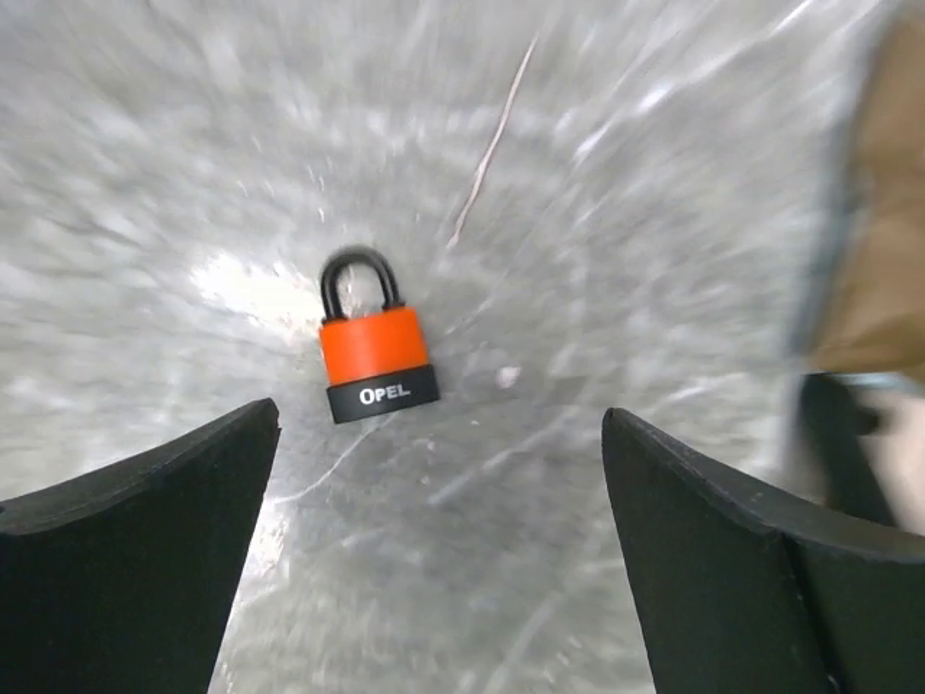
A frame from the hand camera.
<question>Check whether the width of the padlock is under 7 cm. Answer yes or no.</question>
<answer>Yes</answer>
<question>How long is the padlock at its longest point (cm)? Leave out the unit.</question>
<answer>7.6</answer>
